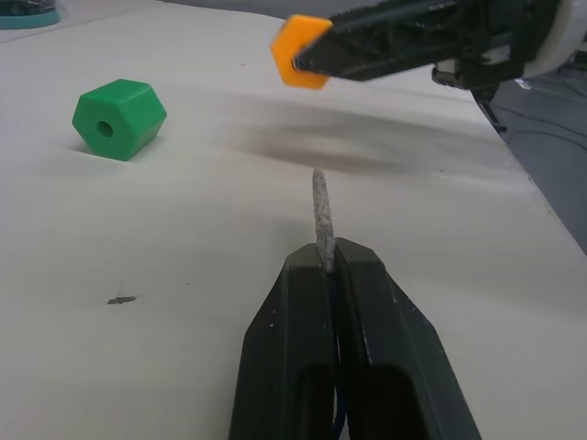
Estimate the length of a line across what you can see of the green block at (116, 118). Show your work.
Real size: about 3.9 cm
Opposite edges: (86, 141), (153, 91)
Size in pixels = sqrt((153 - 86)^2 + (141 - 91)^2) = 84 px
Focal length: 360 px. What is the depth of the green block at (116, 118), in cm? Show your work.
Depth = focal length * real size / size in pixels = 360 * 3.9 / 84 = 16.7 cm
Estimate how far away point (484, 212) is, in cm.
17.1
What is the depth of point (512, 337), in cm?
11.4
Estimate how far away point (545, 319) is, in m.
0.122
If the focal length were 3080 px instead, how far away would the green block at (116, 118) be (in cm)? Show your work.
Depth = focal length * real size / size in pixels = 3080 * 3.9 / 84 = 143.0 cm
